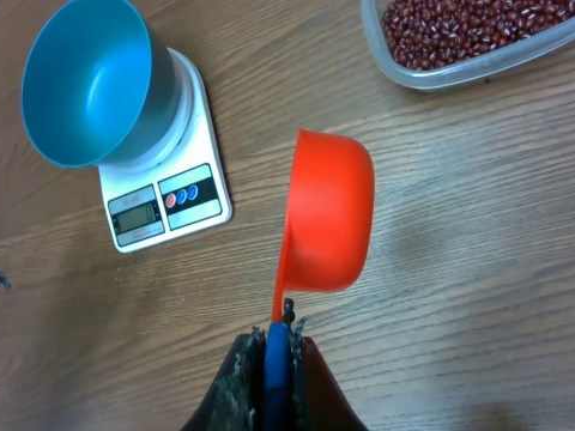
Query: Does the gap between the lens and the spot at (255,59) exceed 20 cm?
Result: yes
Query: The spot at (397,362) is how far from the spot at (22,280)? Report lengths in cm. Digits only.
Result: 48.8
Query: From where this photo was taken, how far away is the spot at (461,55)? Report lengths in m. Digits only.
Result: 0.288
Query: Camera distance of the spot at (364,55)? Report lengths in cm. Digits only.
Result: 36.8
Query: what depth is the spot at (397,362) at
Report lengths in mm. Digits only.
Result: 336
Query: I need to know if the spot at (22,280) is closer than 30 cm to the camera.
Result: no
